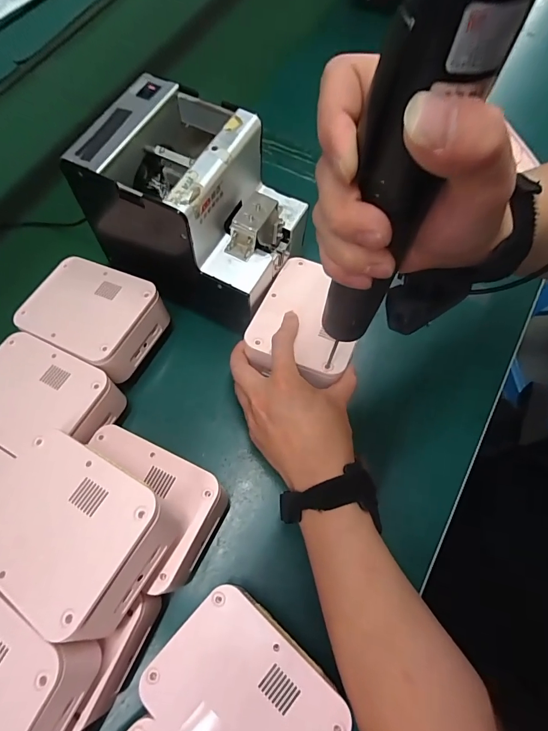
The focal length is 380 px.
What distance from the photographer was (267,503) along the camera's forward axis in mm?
349

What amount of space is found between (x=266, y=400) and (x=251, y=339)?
0.07m

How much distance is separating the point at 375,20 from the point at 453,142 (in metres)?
0.75

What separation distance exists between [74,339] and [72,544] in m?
0.20

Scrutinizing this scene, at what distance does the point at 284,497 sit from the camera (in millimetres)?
301

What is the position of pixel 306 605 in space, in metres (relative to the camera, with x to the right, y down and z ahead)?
(0.027, 0.200, 0.299)

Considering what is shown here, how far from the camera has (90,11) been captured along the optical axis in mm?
734

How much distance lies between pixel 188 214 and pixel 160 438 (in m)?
0.20

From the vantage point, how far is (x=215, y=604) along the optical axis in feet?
0.89

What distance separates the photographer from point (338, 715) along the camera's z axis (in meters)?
0.23

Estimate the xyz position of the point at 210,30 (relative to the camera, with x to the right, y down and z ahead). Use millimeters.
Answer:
(-111, -561, 704)

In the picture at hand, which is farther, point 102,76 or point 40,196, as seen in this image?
point 102,76

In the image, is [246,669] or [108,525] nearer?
[108,525]

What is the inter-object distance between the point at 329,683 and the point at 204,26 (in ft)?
3.03

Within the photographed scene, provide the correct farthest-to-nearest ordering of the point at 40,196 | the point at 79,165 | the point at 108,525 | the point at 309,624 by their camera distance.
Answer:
the point at 40,196 → the point at 79,165 → the point at 309,624 → the point at 108,525

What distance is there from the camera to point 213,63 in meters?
0.70

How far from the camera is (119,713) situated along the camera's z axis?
268 millimetres

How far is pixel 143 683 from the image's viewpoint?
24.5cm

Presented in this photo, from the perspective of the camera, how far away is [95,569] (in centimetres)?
21.1

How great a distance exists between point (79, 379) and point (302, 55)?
2.276 feet

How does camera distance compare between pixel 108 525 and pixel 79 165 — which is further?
pixel 79 165

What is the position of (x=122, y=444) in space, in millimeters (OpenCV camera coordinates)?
(-131, 69, 315)

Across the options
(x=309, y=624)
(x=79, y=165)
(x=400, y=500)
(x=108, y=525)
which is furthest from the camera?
(x=400, y=500)
